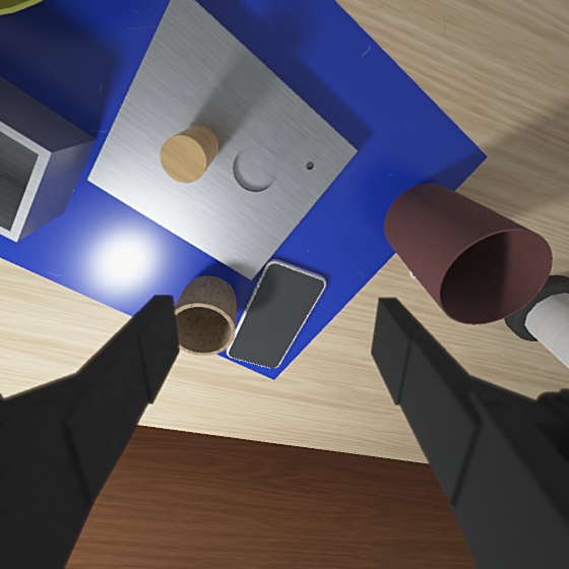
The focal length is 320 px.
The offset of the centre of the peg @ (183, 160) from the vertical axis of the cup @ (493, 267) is 230 mm.
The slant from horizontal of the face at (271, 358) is 0 degrees.
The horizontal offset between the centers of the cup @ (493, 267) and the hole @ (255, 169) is 181 mm.
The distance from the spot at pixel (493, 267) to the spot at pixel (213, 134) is 266 mm.
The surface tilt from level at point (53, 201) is 90 degrees.
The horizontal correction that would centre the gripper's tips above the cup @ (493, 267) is 166 mm.
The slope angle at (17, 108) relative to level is 90 degrees.
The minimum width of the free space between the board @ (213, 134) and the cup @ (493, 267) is 68 mm.
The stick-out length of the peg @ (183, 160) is 69 mm.
